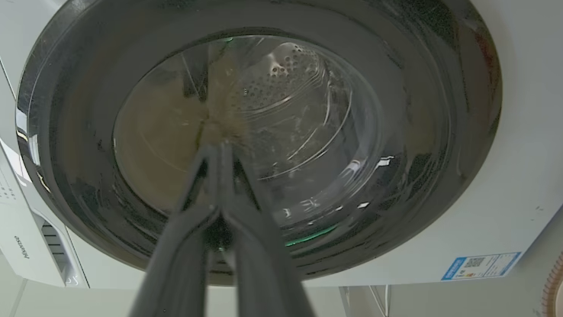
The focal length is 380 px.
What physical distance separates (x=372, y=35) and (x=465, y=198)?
31.4 cm

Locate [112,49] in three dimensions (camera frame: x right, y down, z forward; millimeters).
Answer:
(-146, -95, 303)

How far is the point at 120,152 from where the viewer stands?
406 millimetres

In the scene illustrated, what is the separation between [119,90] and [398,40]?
0.839ft

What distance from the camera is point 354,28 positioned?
1.083ft

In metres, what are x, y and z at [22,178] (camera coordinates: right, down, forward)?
(-0.336, 0.027, 0.443)

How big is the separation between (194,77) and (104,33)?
121mm

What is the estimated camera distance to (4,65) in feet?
1.116

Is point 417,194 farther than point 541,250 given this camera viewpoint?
No

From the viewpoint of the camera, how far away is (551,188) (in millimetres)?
574

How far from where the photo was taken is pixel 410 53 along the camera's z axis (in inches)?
13.86

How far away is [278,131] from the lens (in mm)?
488

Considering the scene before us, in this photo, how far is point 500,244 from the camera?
2.103 feet

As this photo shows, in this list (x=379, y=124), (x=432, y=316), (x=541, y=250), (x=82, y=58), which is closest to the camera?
(x=82, y=58)

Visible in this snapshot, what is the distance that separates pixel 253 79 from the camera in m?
0.430

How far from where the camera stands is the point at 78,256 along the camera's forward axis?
0.546 m

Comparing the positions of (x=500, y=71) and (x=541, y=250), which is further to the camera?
(x=541, y=250)

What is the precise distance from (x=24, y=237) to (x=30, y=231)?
2.3 centimetres

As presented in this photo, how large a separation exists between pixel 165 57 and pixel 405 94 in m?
0.231

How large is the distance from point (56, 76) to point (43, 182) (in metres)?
0.141

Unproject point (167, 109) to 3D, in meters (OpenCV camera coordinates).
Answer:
(-0.131, -0.056, 0.416)

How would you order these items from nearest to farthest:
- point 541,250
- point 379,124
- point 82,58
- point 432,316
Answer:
point 82,58, point 379,124, point 541,250, point 432,316

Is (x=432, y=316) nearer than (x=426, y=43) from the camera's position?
No
